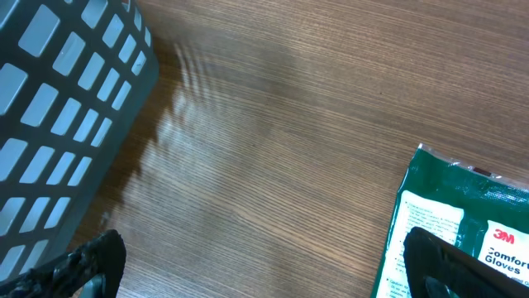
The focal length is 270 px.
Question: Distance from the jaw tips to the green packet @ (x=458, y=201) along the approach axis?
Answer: 12.1 cm

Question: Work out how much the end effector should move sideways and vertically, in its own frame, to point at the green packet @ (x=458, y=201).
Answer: right 17.0 cm / down 7.2 cm

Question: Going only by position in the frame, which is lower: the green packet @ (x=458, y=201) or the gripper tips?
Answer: the gripper tips

